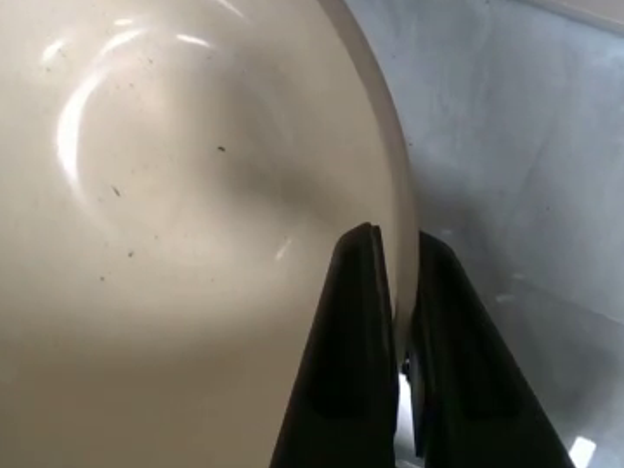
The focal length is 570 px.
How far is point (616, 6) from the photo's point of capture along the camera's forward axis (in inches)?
17.97

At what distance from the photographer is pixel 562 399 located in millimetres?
607

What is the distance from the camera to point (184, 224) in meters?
0.167

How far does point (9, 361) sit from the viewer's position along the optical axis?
0.514 ft

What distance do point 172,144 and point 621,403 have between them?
0.606m

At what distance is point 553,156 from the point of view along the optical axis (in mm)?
597

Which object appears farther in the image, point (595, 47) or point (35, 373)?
point (595, 47)

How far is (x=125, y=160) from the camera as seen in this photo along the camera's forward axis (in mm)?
167

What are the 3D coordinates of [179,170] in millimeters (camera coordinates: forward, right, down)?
(164, -37, -18)

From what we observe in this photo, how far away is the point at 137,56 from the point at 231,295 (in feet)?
0.227

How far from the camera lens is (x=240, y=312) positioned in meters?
0.162

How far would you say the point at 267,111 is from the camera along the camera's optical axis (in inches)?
5.82

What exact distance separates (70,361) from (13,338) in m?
0.016

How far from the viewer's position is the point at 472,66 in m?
0.615

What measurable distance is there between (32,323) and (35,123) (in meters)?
0.056

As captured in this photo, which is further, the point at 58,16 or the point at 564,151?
the point at 564,151

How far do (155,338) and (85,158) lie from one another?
56 mm

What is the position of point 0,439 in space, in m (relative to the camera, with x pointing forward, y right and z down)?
(0.145, -0.078, 0.052)

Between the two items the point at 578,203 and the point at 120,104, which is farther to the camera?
the point at 578,203

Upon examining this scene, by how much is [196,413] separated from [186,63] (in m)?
0.092

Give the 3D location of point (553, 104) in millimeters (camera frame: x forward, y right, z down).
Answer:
(594, 257, -138)
